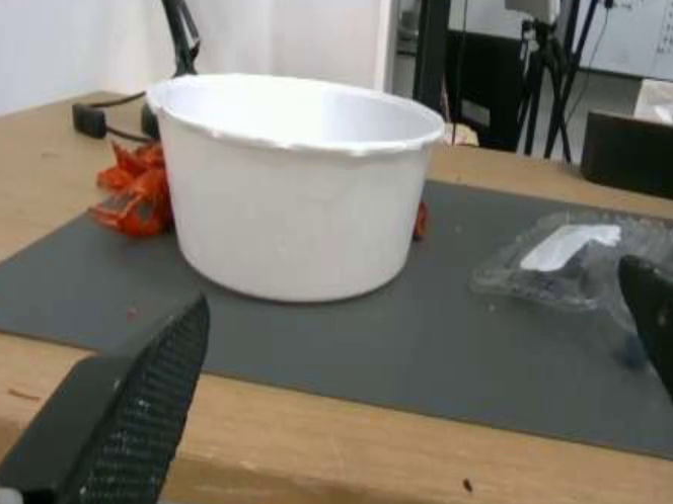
How far away from the viewer does the surface at (x=509, y=75) sit?
a: 3868 mm b: 1700 mm c: 5835 mm d: 2564 mm
d
When you look at this picture and think about how far things are from the camera, which would you say is nearer, the surface at (x=597, y=27) or the surface at (x=89, y=37)?
a: the surface at (x=89, y=37) b: the surface at (x=597, y=27)
a
Next, the distance between the surface at (x=270, y=165) and the surface at (x=210, y=36).
a: 1152 mm b: 323 mm c: 610 mm
c
